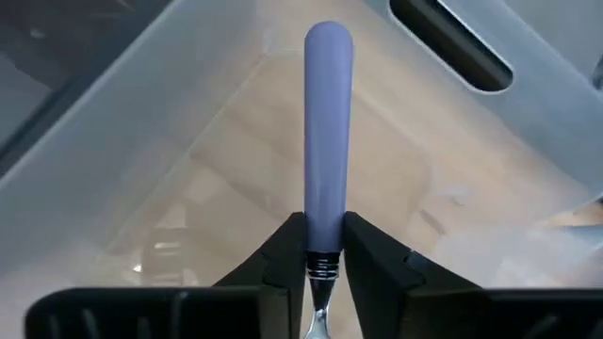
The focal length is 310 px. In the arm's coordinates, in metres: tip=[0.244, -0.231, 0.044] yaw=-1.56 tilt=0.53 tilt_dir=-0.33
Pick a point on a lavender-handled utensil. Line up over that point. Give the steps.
Lavender-handled utensil: at (327, 133)
Spot straight below the gripper: (329, 223)
Gap right in the picture: about -0.005 m
Gap up in the picture: about 0.029 m
Picture right, in the arm's axes = (cos(yaw), sin(yaw)) = (cos(-1.56), sin(-1.56)) = (0.011, -1.000)
Picture up, in the arm's axes = (-sin(yaw), cos(yaw)) = (1.000, 0.011)
Move = gap right * picture right + gap up * picture up = -0.005 * (0.011, -1.000) + 0.029 * (1.000, 0.011) = (0.029, 0.005) m
Target = tip + move = (0.244, -0.231) + (0.029, 0.005) = (0.273, -0.226) m
Distance to move = sqrt(0.029^2 + 0.005^2) = 0.029 m
Lined up before the move (within 0.02 m)? 0.029 >= 0.02, so no
